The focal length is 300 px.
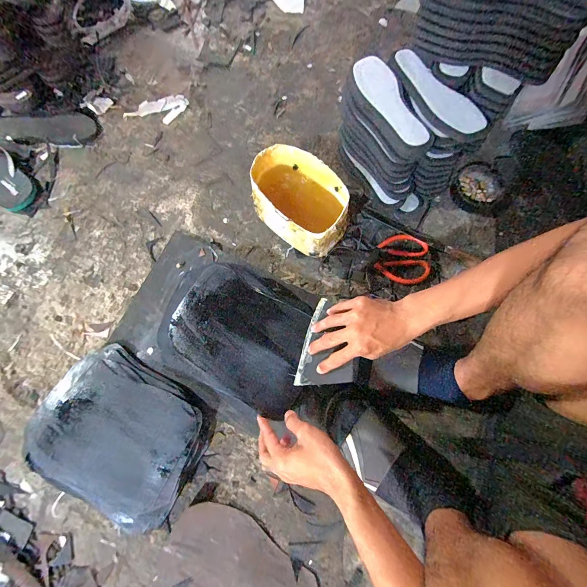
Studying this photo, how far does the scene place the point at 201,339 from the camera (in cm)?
51.8

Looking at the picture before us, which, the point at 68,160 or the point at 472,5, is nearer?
the point at 472,5

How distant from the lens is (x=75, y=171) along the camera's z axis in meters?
0.69

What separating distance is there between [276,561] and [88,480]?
12.73 inches

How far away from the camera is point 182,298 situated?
1.779 feet

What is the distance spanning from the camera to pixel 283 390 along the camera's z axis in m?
0.51

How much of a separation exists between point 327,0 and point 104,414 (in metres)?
1.16

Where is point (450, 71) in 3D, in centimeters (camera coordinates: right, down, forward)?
(30.1, -42.6, 58.4)

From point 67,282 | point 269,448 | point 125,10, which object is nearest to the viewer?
point 269,448

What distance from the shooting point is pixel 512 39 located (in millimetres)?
543

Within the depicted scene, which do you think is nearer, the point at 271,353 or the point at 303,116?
the point at 271,353

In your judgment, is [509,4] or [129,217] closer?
[509,4]

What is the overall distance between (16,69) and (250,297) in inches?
30.64

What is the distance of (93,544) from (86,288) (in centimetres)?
45.7

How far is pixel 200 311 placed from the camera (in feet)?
1.75

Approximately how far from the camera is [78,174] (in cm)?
69.1

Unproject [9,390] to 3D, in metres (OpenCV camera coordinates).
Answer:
(-0.529, 0.182, 0.566)

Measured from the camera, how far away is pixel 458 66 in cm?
58.0

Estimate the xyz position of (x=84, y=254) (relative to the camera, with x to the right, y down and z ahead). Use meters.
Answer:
(-0.447, -0.084, 0.649)

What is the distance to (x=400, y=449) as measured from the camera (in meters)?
0.47

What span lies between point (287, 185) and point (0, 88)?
72.1 centimetres

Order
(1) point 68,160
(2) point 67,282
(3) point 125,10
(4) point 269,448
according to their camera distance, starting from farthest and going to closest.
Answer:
(3) point 125,10 > (1) point 68,160 > (2) point 67,282 > (4) point 269,448

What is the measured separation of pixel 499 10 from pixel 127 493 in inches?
38.63
